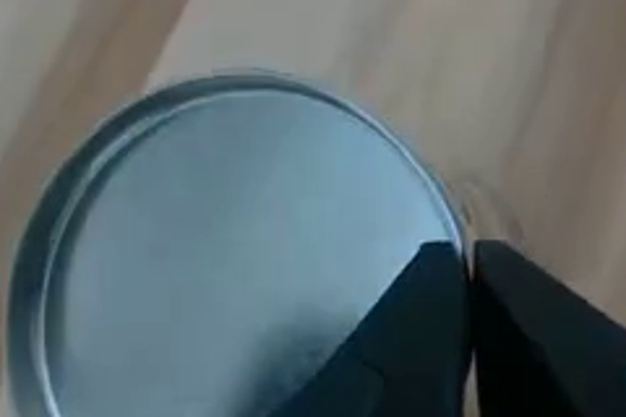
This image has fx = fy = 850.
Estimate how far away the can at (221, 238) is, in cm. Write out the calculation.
Actual span ≈ 6.6 cm
Endpoints: (18, 416), (366, 113)
Apparent span = √((366 - 18)² + (416 - 113)²) = 461 px
Depth = focal length · actual span / apparent span = 850 · 6.6 / 461 = 12.2 cm
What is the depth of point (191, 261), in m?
0.117
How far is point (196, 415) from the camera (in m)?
0.114
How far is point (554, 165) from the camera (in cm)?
23.0
